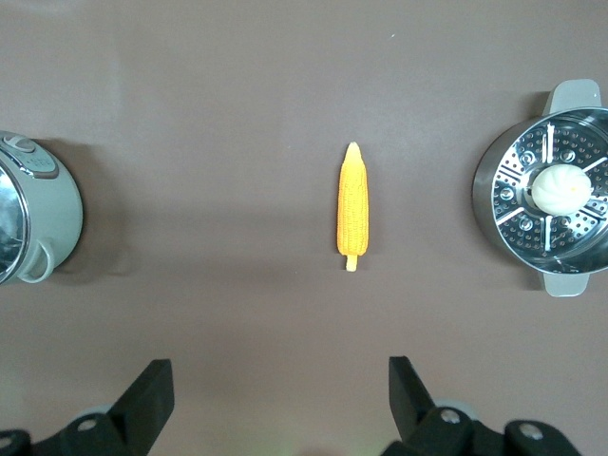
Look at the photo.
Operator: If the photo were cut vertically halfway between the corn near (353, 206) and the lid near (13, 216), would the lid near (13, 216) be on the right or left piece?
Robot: left
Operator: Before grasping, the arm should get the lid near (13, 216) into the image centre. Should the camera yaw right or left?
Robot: left
